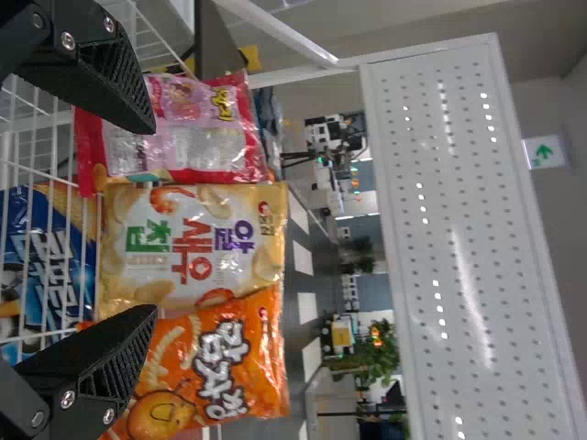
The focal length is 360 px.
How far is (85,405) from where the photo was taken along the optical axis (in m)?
0.103

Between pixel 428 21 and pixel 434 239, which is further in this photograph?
pixel 428 21

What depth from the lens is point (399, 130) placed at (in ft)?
1.610

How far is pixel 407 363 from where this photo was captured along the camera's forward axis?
0.434 m

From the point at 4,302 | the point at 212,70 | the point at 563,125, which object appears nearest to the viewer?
the point at 4,302

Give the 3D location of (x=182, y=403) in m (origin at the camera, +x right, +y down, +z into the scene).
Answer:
(-0.129, 0.210, 0.403)

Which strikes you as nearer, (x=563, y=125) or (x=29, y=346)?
(x=29, y=346)

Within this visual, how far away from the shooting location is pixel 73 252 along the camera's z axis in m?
0.430

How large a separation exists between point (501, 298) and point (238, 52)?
1749mm

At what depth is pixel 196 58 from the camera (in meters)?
1.378

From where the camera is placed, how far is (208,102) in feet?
1.597

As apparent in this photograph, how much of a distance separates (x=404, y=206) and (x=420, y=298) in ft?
0.388

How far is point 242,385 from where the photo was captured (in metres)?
0.432

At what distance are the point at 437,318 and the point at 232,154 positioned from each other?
0.337m

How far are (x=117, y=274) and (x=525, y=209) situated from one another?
1.644 feet

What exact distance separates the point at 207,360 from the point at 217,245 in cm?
13.7

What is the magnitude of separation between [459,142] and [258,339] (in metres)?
0.362

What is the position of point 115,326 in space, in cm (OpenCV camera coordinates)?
(-6.9, 4.1, 13.6)

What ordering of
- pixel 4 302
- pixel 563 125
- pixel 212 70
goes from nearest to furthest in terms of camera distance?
pixel 4 302 → pixel 212 70 → pixel 563 125

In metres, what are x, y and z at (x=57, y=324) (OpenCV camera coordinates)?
(-0.286, 0.127, 0.427)

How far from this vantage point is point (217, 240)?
0.458 meters

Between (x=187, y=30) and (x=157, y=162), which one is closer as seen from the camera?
(x=157, y=162)

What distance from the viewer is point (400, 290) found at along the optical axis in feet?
1.484
